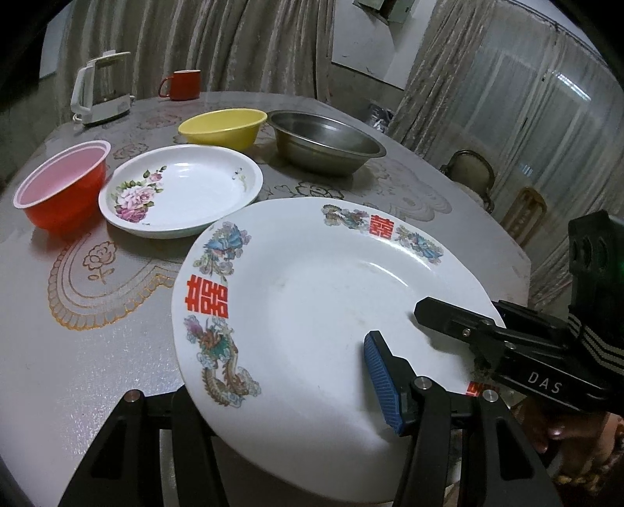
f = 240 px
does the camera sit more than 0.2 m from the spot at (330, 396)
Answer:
no
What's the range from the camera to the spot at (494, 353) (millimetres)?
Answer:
88 mm
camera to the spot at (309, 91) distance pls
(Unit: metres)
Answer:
1.473 m
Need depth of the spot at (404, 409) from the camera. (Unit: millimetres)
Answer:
67 mm
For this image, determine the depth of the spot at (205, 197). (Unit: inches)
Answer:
7.8 in
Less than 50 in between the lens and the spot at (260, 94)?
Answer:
yes
